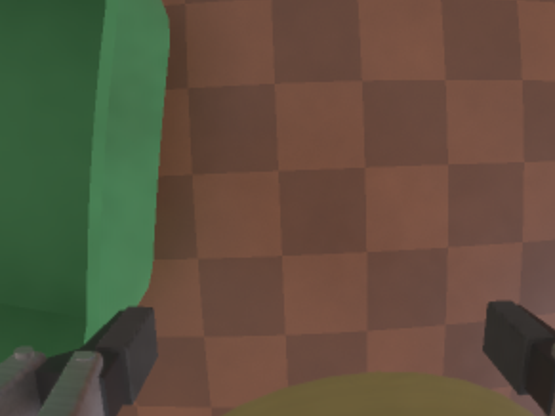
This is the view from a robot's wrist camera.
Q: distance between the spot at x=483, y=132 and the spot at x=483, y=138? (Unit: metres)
0.003 meters or so.
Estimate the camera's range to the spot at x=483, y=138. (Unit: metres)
Roughly 0.238 meters from the viewpoint.
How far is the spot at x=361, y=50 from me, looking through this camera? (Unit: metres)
About 0.233 meters from the camera.
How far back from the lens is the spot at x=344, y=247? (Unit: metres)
Maybe 0.246 meters.
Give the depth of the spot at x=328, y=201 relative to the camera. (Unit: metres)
That's 0.243 meters.
